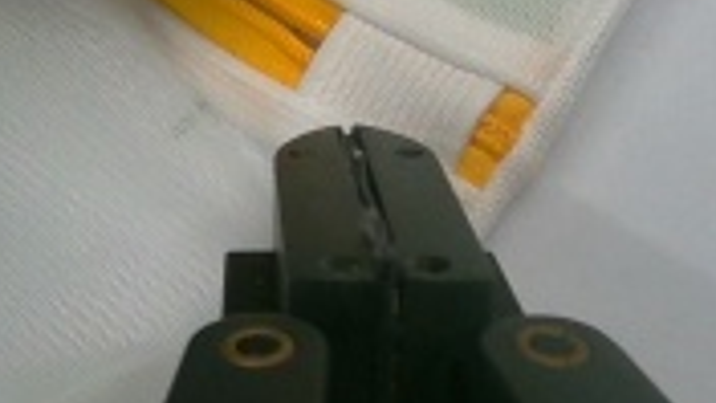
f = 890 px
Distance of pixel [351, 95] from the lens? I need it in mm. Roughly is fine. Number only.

113

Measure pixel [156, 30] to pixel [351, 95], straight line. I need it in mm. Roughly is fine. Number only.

30

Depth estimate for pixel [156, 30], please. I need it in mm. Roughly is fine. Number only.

121

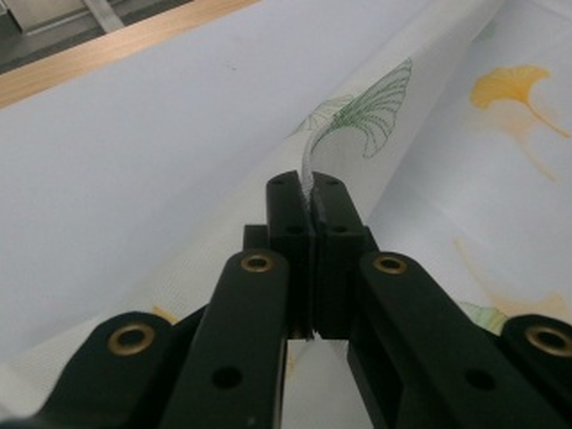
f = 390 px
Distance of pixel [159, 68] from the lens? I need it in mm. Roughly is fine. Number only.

246

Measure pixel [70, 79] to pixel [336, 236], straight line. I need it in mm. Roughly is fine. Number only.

233

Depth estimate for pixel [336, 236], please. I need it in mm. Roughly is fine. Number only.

85

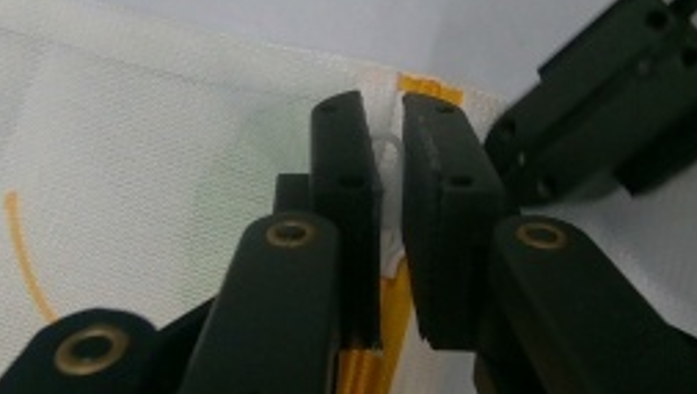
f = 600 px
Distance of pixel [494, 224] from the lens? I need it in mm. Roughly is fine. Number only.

72

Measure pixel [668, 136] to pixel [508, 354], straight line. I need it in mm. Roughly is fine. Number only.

41

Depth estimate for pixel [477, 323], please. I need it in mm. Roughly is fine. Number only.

78

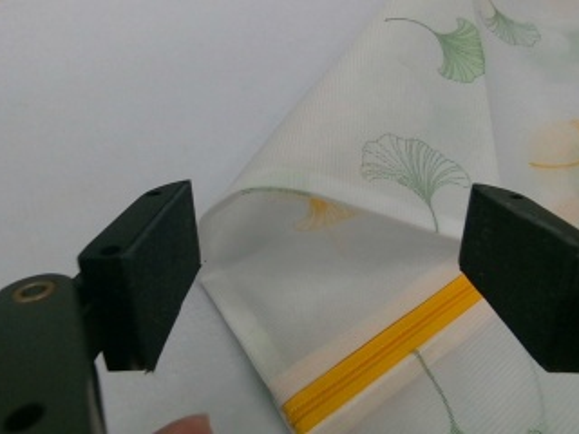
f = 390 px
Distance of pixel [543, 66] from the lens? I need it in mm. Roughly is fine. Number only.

252

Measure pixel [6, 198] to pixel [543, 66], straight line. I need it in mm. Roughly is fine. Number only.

332

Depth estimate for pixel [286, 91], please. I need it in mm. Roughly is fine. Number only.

250

